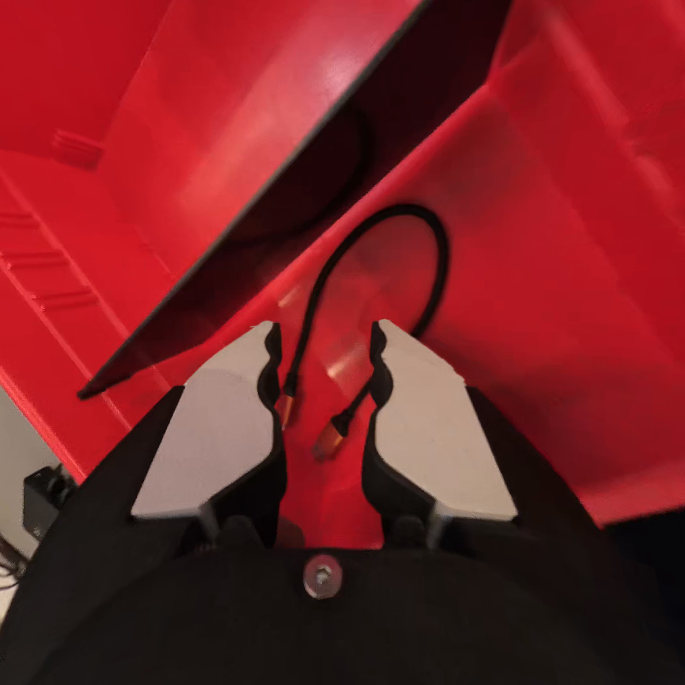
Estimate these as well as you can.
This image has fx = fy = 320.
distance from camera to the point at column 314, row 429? 20.8 centimeters
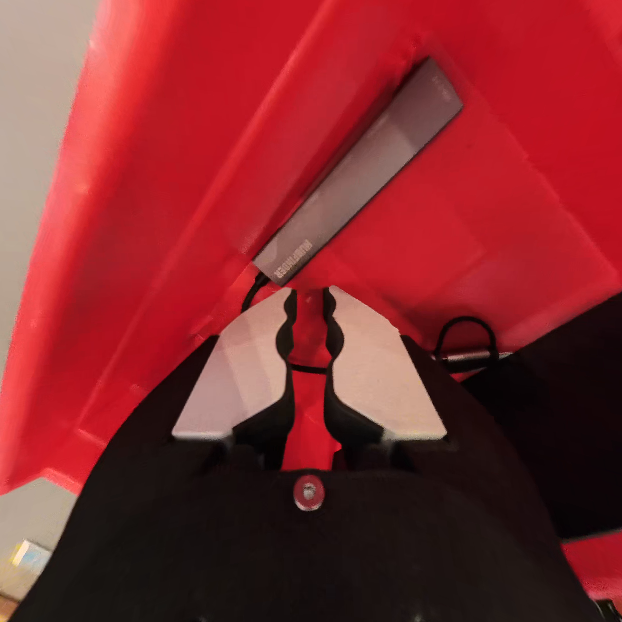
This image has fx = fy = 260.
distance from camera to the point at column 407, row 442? 6.1 centimeters
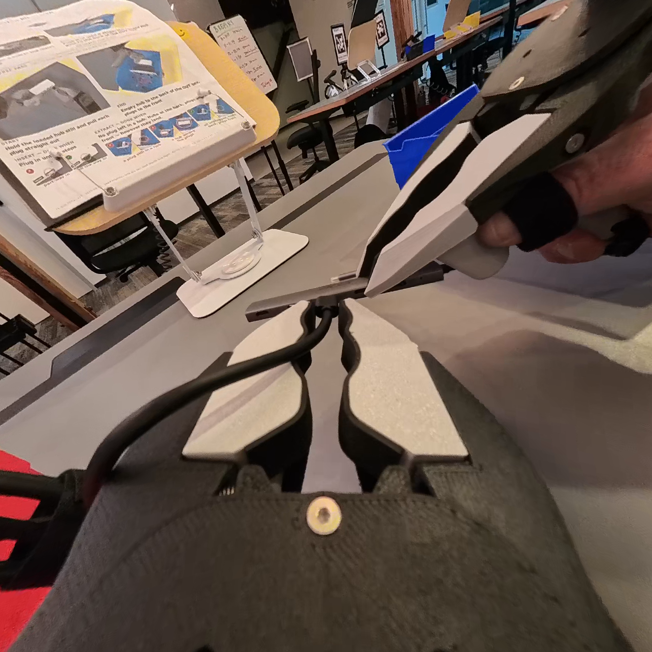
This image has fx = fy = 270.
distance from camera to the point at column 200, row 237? 338.5 centimeters
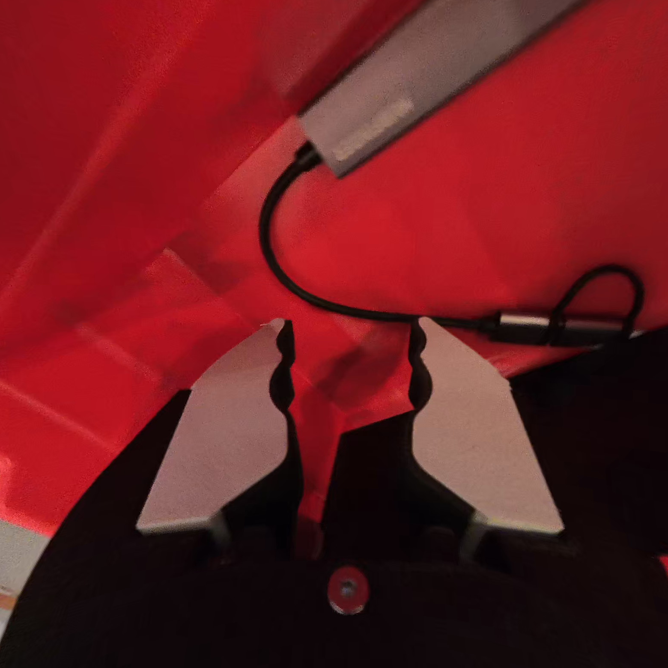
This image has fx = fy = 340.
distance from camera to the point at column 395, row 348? 16.1 centimeters
